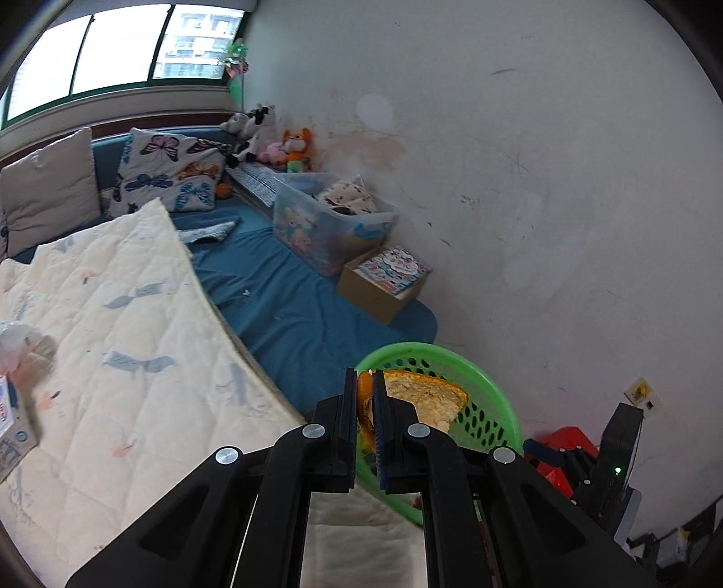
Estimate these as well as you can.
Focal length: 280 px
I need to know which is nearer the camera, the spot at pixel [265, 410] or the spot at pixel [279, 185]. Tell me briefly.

Closer: the spot at pixel [265, 410]

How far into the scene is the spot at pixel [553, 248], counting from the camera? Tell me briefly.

26.2 inches or so.

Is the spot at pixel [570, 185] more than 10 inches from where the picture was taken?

Yes

